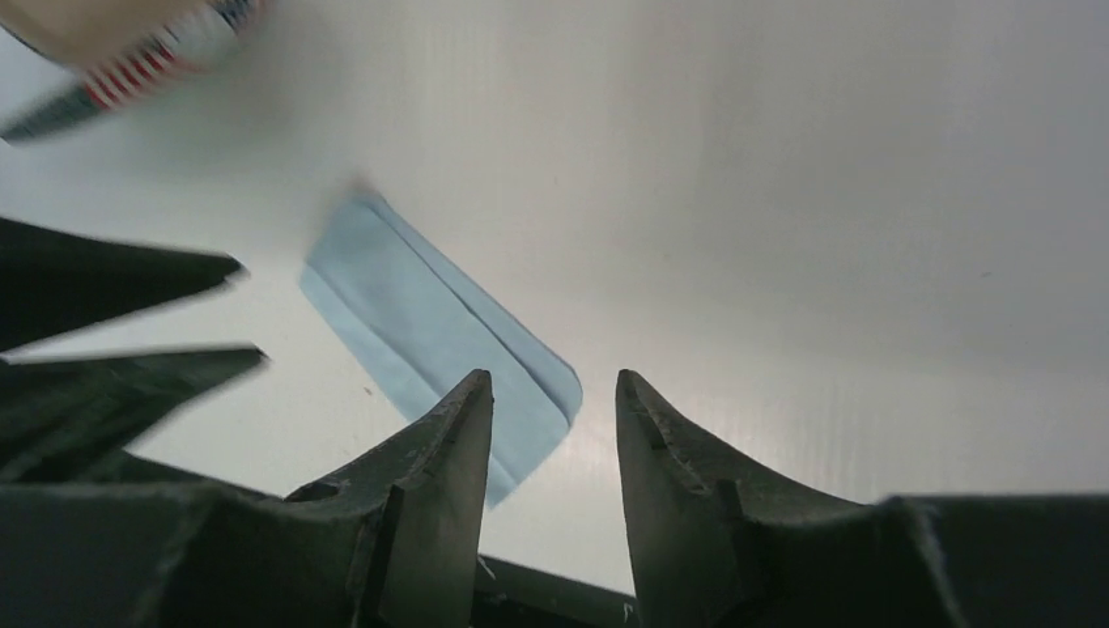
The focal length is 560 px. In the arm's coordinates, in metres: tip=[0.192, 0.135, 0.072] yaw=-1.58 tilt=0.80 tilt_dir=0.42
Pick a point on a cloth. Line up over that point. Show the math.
Cloth: at (420, 329)
Where the gripper would land: (625, 329)
Offset right in the image ≈ -0.093 m
Offset up in the image ≈ -0.006 m
Image right, in the arm's axes = (cos(yaw), sin(yaw)) = (cos(-1.58), sin(-1.58)) = (-0.009, -1.000)
Image up, in the arm's axes = (-sin(yaw), cos(yaw)) = (1.000, -0.009)
Move = offset right · image right + offset up · image up = -0.093 · (-0.009, -1.000) + (-0.006) · (1.000, -0.009) = (-0.005, 0.093) m
Target = tip + move = (0.192, 0.135) + (-0.005, 0.093) = (0.187, 0.228) m
Length of the move = √((-0.005)² + 0.093²) = 0.093 m
Lined up before moving (within 0.02 m)? 0.093 ≥ 0.02, so no
